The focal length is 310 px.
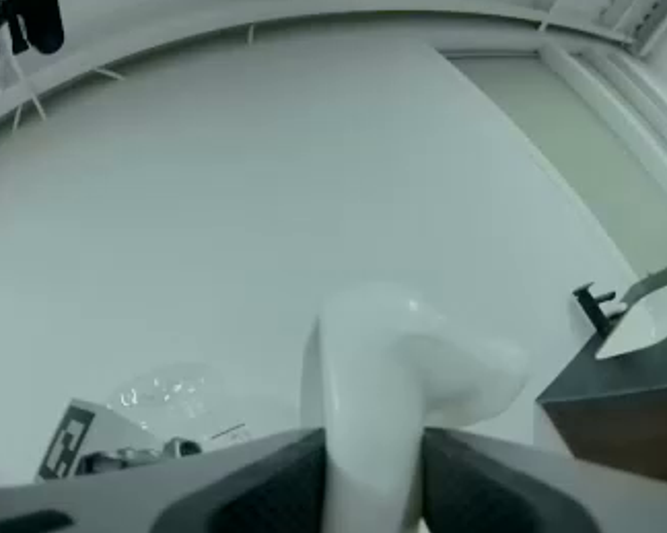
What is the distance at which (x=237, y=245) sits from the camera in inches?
34.01

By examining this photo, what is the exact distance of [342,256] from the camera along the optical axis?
0.884 m

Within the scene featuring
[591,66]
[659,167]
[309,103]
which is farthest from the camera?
[591,66]

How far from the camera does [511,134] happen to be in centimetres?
123.9

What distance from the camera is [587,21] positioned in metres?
2.175

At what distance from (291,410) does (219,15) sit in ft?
5.060

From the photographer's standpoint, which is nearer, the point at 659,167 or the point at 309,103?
the point at 309,103

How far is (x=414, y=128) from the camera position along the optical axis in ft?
3.797

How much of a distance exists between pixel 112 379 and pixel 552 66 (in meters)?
3.482

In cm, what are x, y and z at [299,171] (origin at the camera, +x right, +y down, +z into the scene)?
(-11.4, -30.7, 99.4)

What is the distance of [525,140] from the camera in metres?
1.240

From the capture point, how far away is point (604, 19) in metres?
2.289

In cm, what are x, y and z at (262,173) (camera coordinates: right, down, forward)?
(-23.1, -29.5, 97.6)

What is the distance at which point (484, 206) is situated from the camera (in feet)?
3.369

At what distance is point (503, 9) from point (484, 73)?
601mm

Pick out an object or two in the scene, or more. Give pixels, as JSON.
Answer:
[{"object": "white dish", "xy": [373, 505]}]

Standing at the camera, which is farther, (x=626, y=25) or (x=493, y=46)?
(x=626, y=25)

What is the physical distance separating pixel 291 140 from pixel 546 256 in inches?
39.85
